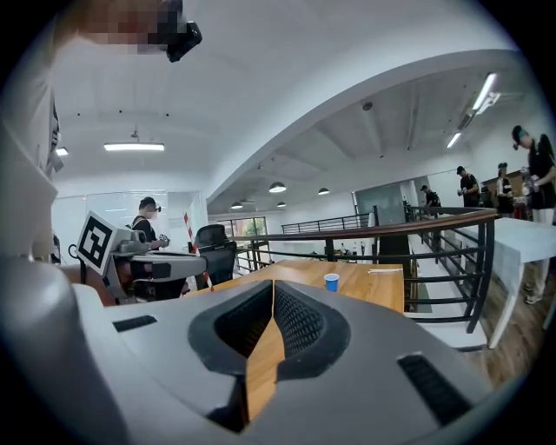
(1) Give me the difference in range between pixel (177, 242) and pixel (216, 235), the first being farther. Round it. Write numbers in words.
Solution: seven feet
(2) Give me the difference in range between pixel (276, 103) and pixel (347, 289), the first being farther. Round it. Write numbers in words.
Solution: three feet
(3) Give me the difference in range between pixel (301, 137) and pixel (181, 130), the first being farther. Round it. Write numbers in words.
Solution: four feet
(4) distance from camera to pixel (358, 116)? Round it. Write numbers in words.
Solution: nine feet
